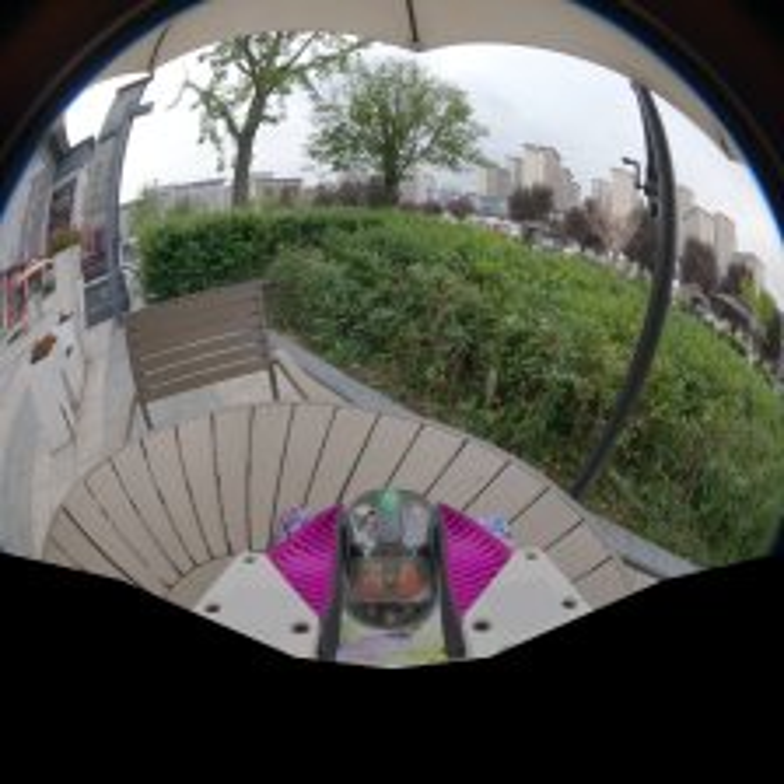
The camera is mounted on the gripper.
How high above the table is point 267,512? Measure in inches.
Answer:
0.0 inches
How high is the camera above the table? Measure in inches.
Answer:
12.0 inches
